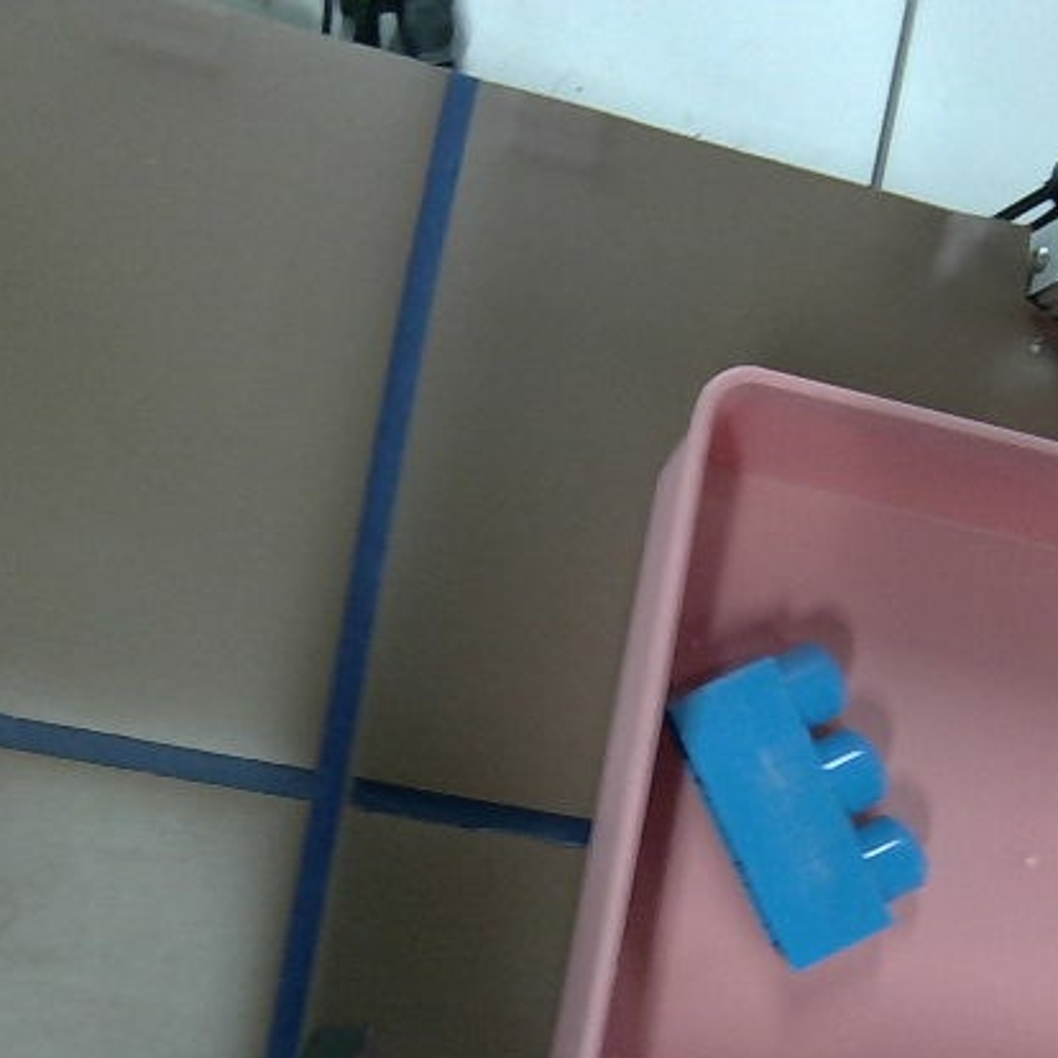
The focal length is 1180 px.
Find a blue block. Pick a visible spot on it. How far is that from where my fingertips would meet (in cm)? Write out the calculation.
Where the fingertips would meet: pixel (744, 1041), depth ≈ 16.0 cm
Blue block: pixel (785, 790), depth ≈ 38.3 cm
Forward = object depth - fingertip depth = 38.3 - 16.0 = 22.3 cm
Right of the fingertips ≈ 3.0 cm
Down from the fingertips ≈ 0.0 cm
Total distance = √(forward² + right² + down²) = √(22.3² + 3.0² + 0.0²) = 22.5 cm
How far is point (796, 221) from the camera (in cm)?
40.4
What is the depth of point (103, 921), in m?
0.39
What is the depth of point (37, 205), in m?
0.37
